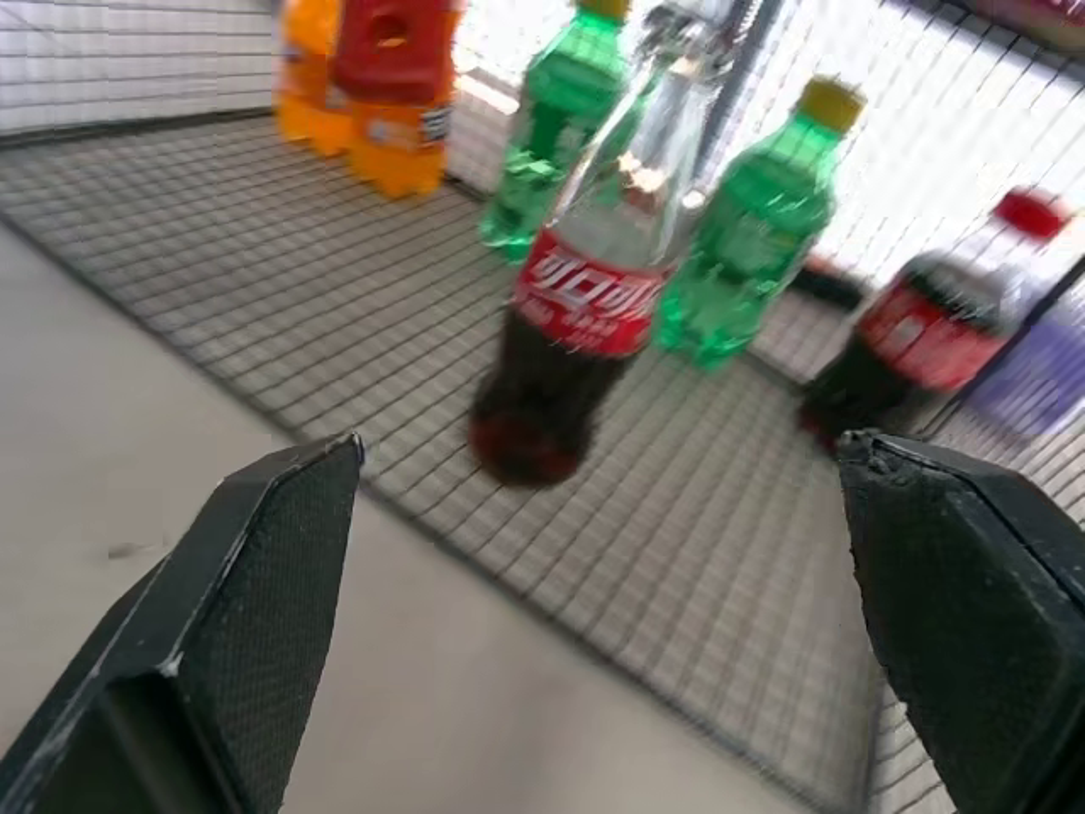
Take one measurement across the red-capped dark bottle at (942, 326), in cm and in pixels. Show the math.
Real span ≈ 5.8 cm
Opposite edges: (892, 282), (985, 364)
Span in the image = √((985 − 892)² + (364 − 282)²) = 124 px
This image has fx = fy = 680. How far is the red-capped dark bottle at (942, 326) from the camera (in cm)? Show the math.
Depth = focal length × real span / span in the image = 680 × 5.8 / 124 = 31.8 cm
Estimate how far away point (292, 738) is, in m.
0.074
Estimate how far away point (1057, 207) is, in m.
0.299
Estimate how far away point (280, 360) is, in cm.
28.6
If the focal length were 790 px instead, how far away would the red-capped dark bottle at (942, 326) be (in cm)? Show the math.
Depth = focal length × real span / span in the image = 790 × 5.8 / 124 = 37.0 cm
